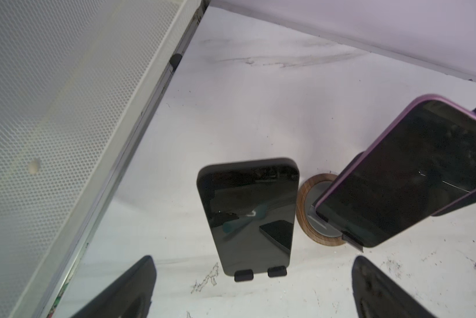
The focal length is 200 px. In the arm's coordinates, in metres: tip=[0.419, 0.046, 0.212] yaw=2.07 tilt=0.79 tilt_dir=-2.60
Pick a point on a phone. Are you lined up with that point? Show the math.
Phone: at (441, 152)
Where the gripper would land if lowered straight down: (257, 249)
Gap right in the image ≈ 0.129 m
Gap up in the image ≈ 0.064 m
Image right, in the arm's axes = (cos(yaw), sin(yaw)) = (cos(2.07), sin(2.07)) = (-0.479, 0.878)
Image up, in the arm's axes = (-sin(yaw), cos(yaw)) = (-0.878, -0.479)
Move = gap right * image right + gap up * image up = 0.129 * (-0.479, 0.878) + 0.064 * (-0.878, -0.479) = (-0.118, 0.083) m
Target = tip + move = (0.419, 0.046) + (-0.118, 0.083) = (0.301, 0.129) m
Length of the move = sqrt((-0.118)^2 + 0.083^2) = 0.144 m
Lined up (within 0.02 m)? 0.144 >= 0.02, so no
